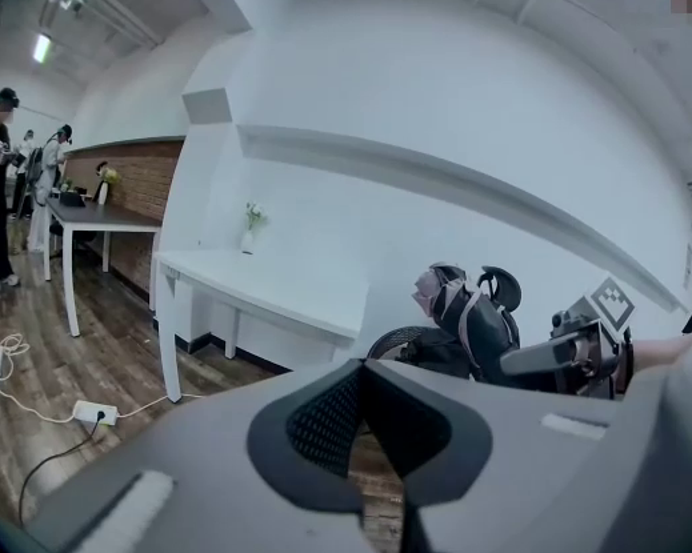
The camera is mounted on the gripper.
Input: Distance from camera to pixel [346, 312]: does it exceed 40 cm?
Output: Yes.
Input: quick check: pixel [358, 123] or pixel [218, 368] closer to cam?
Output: Pixel [358, 123].
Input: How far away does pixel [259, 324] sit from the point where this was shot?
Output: Approx. 123.4 cm.
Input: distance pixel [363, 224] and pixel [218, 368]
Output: Approx. 127.1 cm.
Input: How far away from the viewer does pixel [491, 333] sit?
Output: Approx. 18.2 cm.
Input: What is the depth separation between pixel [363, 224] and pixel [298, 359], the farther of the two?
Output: Approx. 18.0 cm.
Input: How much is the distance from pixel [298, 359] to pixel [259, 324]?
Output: Approx. 32.7 cm.
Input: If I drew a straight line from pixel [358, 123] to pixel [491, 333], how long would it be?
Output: Approx. 104.5 cm.
